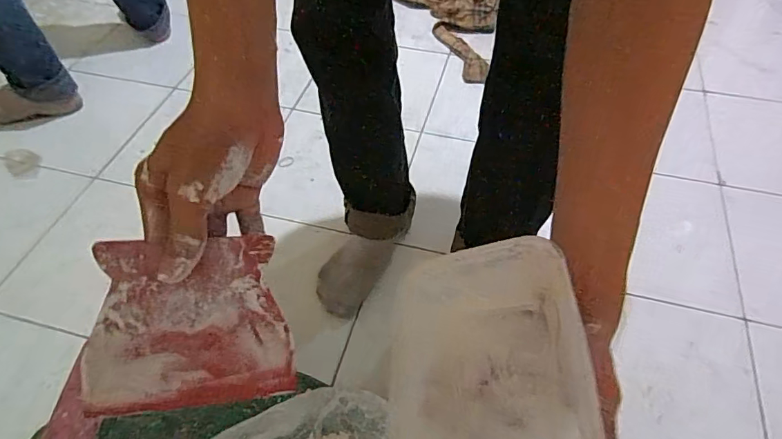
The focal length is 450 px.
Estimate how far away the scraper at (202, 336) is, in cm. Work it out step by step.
Endpoints: (82, 349), (294, 349)
Real size ≈ 13.6 cm
Size in pixels = 294 - 82 = 212 px
Distance = focal length · real size / size in pixels = 450 · 13.6 / 212 = 28.9 cm
